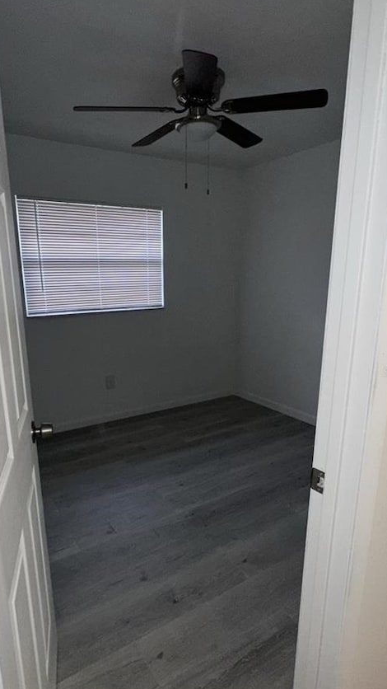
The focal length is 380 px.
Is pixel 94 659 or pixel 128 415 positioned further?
pixel 128 415

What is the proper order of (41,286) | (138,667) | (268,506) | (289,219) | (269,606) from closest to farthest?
1. (138,667)
2. (269,606)
3. (268,506)
4. (41,286)
5. (289,219)

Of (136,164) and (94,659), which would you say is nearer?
(94,659)

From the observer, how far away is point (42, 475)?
2.66 metres

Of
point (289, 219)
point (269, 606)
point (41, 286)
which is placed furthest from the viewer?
point (289, 219)

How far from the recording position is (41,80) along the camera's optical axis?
6.98 feet

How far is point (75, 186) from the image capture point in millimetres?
3236

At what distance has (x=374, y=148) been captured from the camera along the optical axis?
739mm

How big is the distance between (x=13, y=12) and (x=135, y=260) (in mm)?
2114

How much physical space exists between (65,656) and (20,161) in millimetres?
3191

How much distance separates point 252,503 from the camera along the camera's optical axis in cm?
236

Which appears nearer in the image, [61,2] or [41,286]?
[61,2]

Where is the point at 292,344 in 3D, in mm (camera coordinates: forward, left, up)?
(3860, -988, -25)

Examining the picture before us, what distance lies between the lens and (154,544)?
6.50 feet

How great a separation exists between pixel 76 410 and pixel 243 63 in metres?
2.83

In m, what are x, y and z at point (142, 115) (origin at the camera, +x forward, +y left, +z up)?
(2.59, 0.34, 1.48)

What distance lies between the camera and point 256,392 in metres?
4.29

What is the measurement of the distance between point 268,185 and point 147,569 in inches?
139

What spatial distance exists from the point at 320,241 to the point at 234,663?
3166 mm

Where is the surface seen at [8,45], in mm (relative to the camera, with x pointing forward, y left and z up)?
(1799, 851, 1355)

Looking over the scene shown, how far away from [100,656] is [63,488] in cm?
127

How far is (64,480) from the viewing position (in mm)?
2599

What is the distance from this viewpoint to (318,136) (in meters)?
3.17
